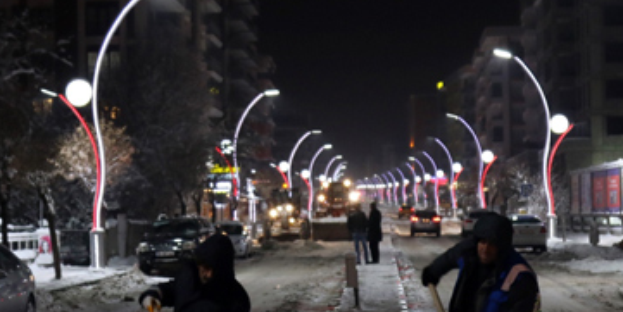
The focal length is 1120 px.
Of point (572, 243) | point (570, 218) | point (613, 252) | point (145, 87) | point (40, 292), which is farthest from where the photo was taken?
point (570, 218)

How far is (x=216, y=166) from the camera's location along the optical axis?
6120cm

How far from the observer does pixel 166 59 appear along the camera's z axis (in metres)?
55.7

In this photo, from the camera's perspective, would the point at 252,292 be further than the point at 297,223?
No

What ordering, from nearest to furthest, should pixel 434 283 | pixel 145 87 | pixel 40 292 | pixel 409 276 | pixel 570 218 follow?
pixel 434 283 < pixel 40 292 < pixel 409 276 < pixel 145 87 < pixel 570 218

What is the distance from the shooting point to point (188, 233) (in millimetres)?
32075

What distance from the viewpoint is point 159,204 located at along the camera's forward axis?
5332 centimetres

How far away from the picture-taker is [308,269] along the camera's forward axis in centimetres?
3284

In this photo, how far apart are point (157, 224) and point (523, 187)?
23019 mm

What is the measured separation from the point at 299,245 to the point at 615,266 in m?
22.4

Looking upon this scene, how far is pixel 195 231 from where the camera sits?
3243cm

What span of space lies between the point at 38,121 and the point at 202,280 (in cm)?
4149

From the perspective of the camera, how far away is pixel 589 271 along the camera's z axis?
30600mm

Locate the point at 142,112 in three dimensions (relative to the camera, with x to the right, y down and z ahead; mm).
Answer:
(-8193, -2101, 53809)

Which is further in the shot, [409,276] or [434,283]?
[409,276]

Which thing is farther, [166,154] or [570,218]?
[570,218]

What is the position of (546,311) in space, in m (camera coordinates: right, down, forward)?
(3.98, 2.65, 19.33)

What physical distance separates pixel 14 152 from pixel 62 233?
5.37 metres

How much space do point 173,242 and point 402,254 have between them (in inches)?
461

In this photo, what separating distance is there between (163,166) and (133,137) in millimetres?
2025

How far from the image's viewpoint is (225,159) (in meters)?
67.8

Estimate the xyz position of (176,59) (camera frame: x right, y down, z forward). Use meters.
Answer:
(-6.82, -4.90, 56.46)

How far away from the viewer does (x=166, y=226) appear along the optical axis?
33.0m
